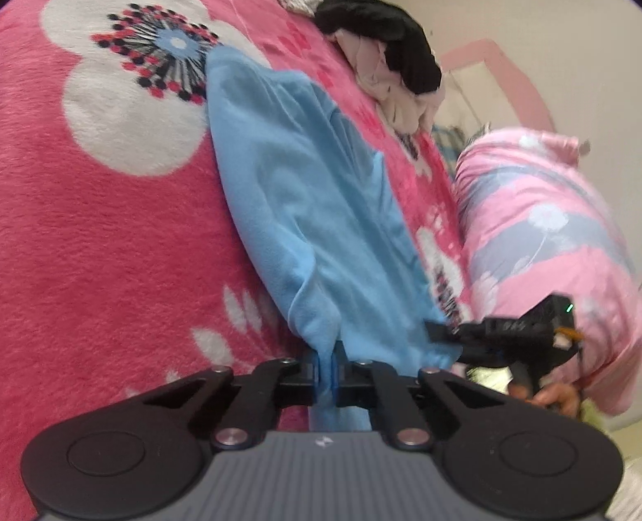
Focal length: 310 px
please estimate depth for pixel (561, 112)
(Unit: meters) Number only. 0.914
Range to the blue garment at (304, 208) in meters? Number only. 0.208
Where in the image can you see any blanket? (94, 249)
